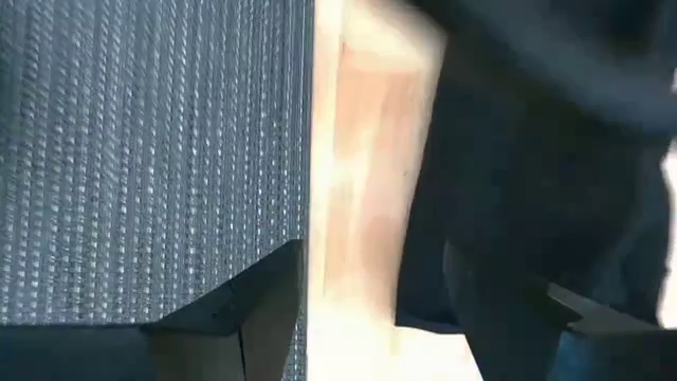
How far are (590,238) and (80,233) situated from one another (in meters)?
0.270

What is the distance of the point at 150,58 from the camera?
0.607ft

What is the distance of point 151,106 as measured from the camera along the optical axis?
0.184m

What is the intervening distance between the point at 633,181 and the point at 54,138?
310 mm

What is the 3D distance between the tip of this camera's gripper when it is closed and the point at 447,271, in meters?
0.024

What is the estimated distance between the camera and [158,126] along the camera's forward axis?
18.4cm

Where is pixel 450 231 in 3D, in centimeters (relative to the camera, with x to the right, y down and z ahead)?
(6.0, 2.1, 18.7)

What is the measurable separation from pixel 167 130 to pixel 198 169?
27mm

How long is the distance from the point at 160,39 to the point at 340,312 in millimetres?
177

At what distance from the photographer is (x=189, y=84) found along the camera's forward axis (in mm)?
186

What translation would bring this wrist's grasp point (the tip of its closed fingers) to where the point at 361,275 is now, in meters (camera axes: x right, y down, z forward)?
(0.001, 0.026, 0.077)

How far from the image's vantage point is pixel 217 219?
7.23 inches

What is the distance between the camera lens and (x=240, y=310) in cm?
6.2

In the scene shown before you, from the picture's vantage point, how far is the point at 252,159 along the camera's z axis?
0.186 meters

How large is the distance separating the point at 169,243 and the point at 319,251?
0.262 feet

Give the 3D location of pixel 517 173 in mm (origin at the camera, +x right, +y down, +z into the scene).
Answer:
(98, -11, 188)

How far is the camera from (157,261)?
0.181 m

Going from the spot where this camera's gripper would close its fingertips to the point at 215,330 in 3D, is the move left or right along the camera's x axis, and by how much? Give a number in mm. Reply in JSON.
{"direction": "left", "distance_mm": 30}

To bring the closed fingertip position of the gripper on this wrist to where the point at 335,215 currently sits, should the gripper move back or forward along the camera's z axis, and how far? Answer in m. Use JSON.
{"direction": "forward", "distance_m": 0.078}

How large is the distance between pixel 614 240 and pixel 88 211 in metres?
0.278

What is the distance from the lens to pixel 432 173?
0.190 m

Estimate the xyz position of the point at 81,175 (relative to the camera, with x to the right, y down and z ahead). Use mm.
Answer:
(-137, -10, 181)
